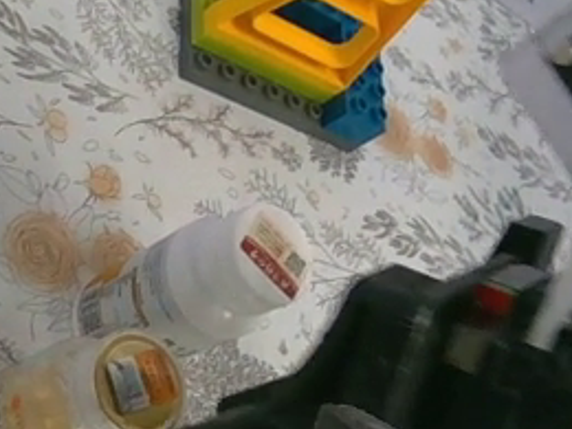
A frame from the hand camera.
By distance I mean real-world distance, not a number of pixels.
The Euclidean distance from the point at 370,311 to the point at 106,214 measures 27.2 cm.
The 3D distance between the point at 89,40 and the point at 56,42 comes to 2.1 cm.
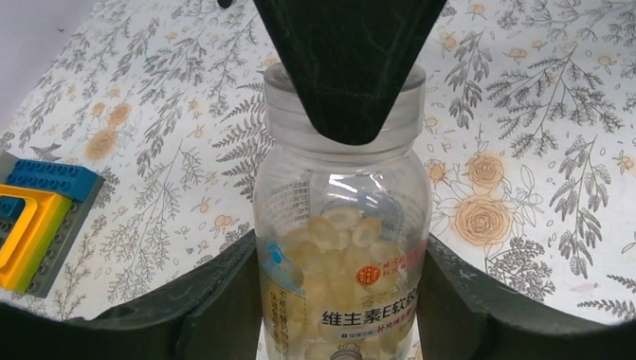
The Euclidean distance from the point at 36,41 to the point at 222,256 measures 63.3 cm.
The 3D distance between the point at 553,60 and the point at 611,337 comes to 36.1 cm.
